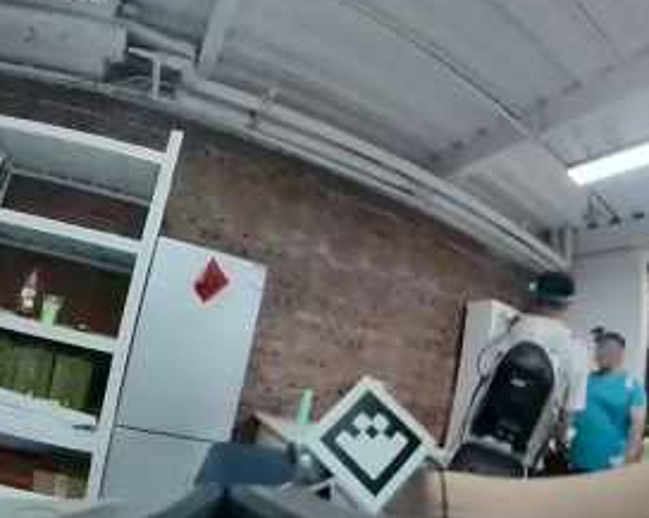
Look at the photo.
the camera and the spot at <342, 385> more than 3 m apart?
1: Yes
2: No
2: No
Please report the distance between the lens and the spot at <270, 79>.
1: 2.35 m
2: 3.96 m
1: 2.35 m
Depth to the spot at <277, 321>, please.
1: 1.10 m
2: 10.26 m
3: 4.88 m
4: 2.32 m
4: 2.32 m
